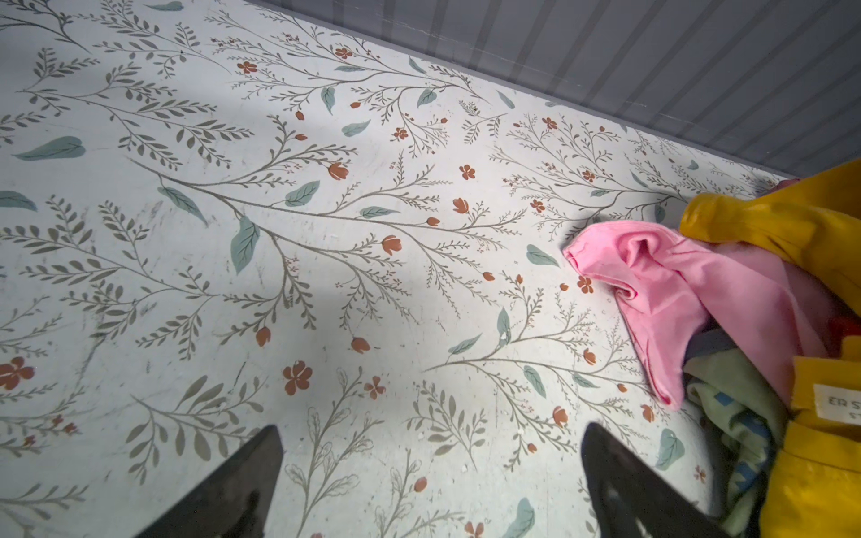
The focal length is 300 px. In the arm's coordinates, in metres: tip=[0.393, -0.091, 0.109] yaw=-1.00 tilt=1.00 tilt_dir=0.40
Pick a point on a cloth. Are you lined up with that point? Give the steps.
Cloth: at (737, 398)
Spot straight below the gripper: (387, 448)
Error right in the picture ≈ 0.222 m
Error up in the picture ≈ 0.023 m
Picture right, in the arm's axes = (cos(yaw), sin(yaw)) = (cos(-1.00), sin(-1.00)) = (0.540, -0.841)
Picture up, in the arm's axes = (-sin(yaw), cos(yaw)) = (0.841, 0.540)
Move = error right × picture right + error up × picture up = 0.222 × (0.540, -0.841) + 0.023 × (0.841, 0.540) = (0.139, -0.174) m
Goal = tip + move = (0.393, -0.091) + (0.139, -0.174) = (0.532, -0.265) m
Length of the move = √(0.139² + (-0.174)²) = 0.223 m
Lined up (within 0.02 m)? 0.223 ≥ 0.02, so no
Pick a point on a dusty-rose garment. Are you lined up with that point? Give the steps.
Dusty-rose garment: at (677, 279)
Spot straight below the gripper: (387, 448)
Error right in the picture ≈ 0.226 m
Error up in the picture ≈ 0.109 m
Picture right, in the arm's axes = (cos(yaw), sin(yaw)) = (cos(-1.00), sin(-1.00)) = (0.540, -0.841)
Picture up, in the arm's axes = (-sin(yaw), cos(yaw)) = (0.841, 0.540)
Move = error right × picture right + error up × picture up = 0.226 × (0.540, -0.841) + 0.109 × (0.841, 0.540) = (0.214, -0.131) m
Goal = tip + move = (0.393, -0.091) + (0.214, -0.131) = (0.607, -0.222) m
Length of the move = √(0.214² + (-0.131)²) = 0.251 m
Lined up (within 0.02 m)? 0.251 ≥ 0.02, so no
